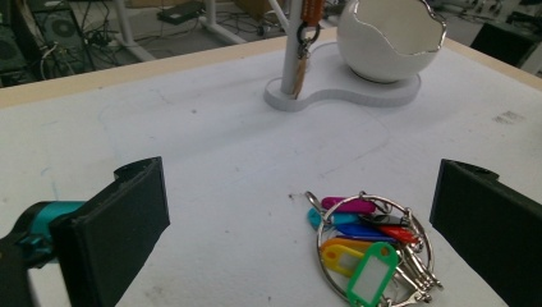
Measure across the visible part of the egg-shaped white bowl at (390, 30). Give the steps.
Actual span: about 13.1 cm
Opposite edges: (338, 41), (442, 41)
Span in pixels = 442 - 338 = 104 px
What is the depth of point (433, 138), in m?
0.333
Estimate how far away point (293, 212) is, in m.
0.239
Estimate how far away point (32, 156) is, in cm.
25.4
